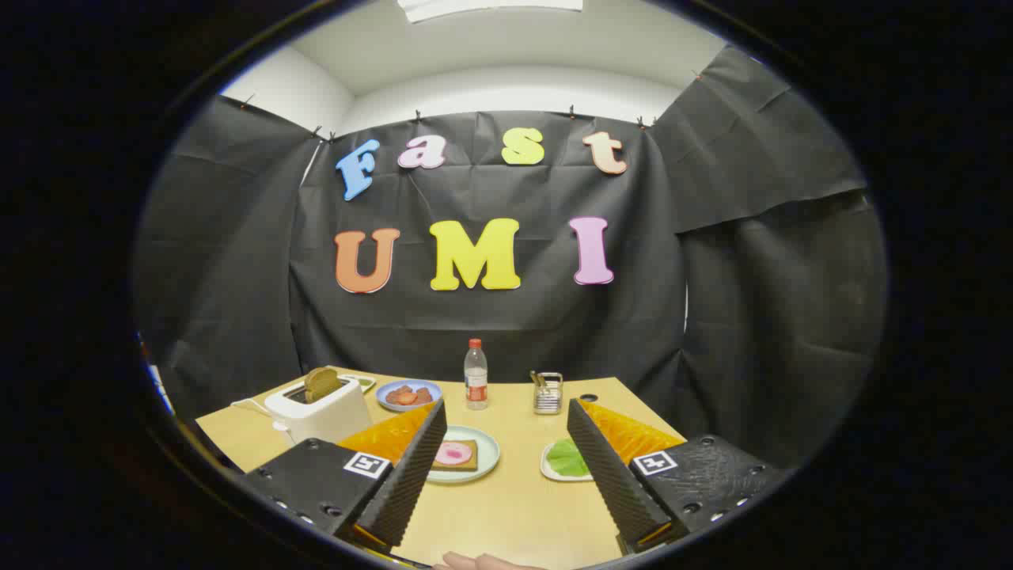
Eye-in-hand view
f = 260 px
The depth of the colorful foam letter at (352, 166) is 95.3 centimetres.
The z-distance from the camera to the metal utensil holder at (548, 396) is 62.9 centimetres.
